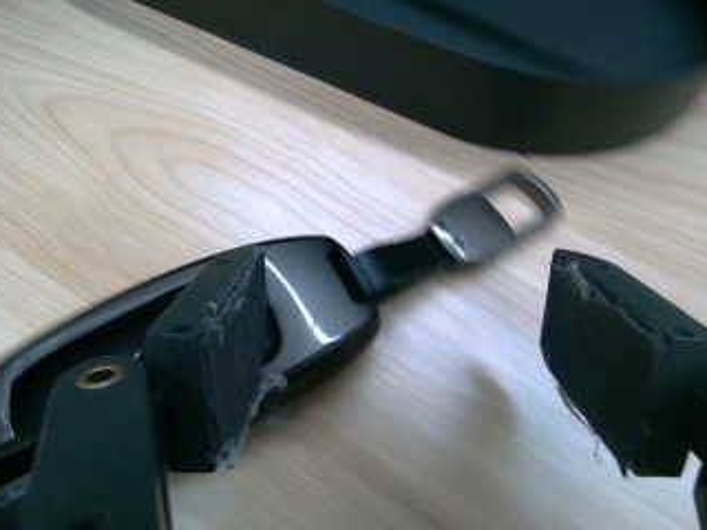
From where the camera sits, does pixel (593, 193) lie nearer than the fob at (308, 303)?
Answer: no
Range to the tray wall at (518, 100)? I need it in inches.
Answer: ~5.3 in
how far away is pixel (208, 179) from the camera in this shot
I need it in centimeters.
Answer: ~14.4 cm
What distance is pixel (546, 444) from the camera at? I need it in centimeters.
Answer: ~10.9 cm
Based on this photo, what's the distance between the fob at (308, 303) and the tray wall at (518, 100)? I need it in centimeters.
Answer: ~8.8 cm
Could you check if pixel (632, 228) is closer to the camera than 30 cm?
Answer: yes
